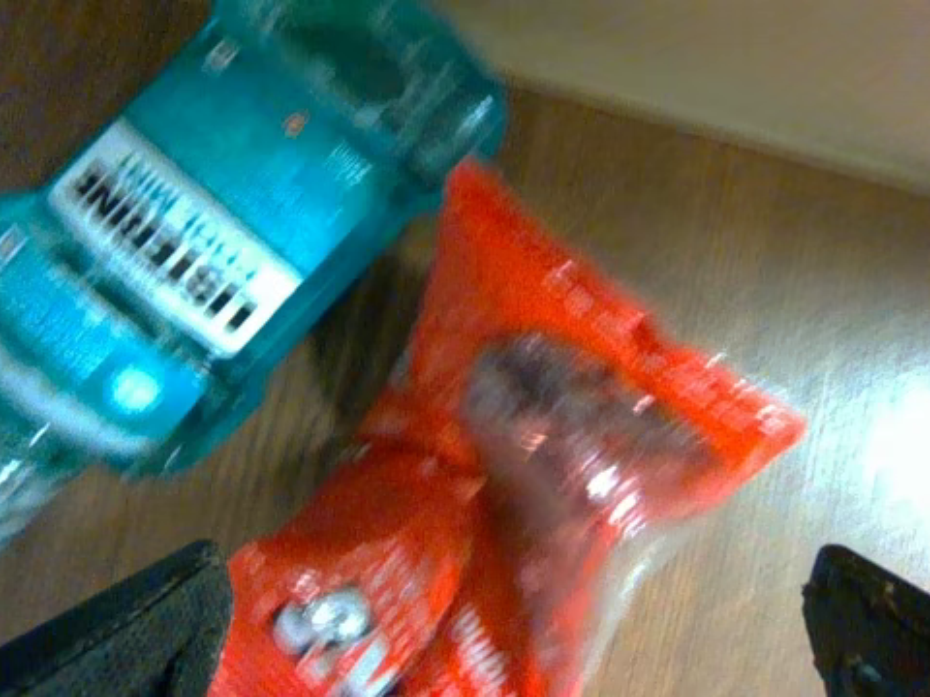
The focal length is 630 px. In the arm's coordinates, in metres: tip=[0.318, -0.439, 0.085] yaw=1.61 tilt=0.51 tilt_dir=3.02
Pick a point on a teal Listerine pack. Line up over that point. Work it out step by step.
Teal Listerine pack: pixel (136, 281)
Where the gripper would land: (493, 504)
Error right in the picture ≈ -0.083 m
Error up in the picture ≈ 0.052 m
Picture right, in the arm's axes = (cos(yaw), sin(yaw)) = (cos(1.61), sin(1.61)) = (-0.039, 0.999)
Picture up, in the arm's axes = (-sin(yaw), cos(yaw)) = (-0.999, -0.039)
Move = error right × picture right + error up × picture up = -0.083 × (-0.039, 0.999) + 0.052 × (-0.999, -0.039) = (-0.049, -0.085) m
Target = tip + move = (0.318, -0.439) + (-0.049, -0.085) = (0.269, -0.524) m
Length of the move = √((-0.049)² + (-0.085)²) = 0.098 m
Lined up before moving (within 0.02 m)? 0.098 ≥ 0.02, so no
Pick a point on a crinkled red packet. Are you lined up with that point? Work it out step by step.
Crinkled red packet: pixel (562, 434)
Where the gripper would land: (493, 504)
Error right in the picture ≈ 0.014 m
Error up in the picture ≈ 0.019 m
Picture right, in the arm's axes = (cos(yaw), sin(yaw)) = (cos(1.61), sin(1.61)) = (-0.039, 0.999)
Picture up, in the arm's axes = (-sin(yaw), cos(yaw)) = (-0.999, -0.039)
Move = error right × picture right + error up × picture up = 0.014 × (-0.039, 0.999) + 0.019 × (-0.999, -0.039) = (-0.020, 0.013) m
Target = tip + move = (0.318, -0.439) + (-0.020, 0.013) = (0.298, -0.426) m
Length of the move = √((-0.020)² + 0.013²) = 0.024 m
Lined up (within 0.02 m)? 0.024 ≥ 0.02, so no
